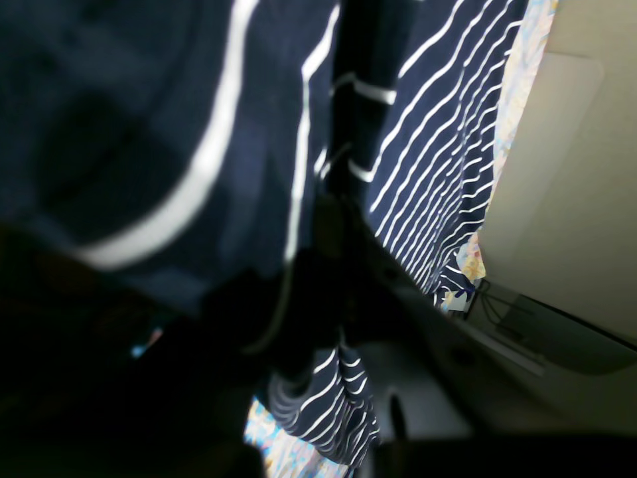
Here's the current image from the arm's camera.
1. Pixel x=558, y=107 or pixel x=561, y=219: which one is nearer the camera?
Pixel x=558, y=107.
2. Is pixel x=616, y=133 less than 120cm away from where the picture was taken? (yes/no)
Yes.
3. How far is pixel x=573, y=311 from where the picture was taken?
99.7cm.
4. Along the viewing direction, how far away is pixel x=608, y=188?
74.1cm.
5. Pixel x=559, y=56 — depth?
65.1cm.
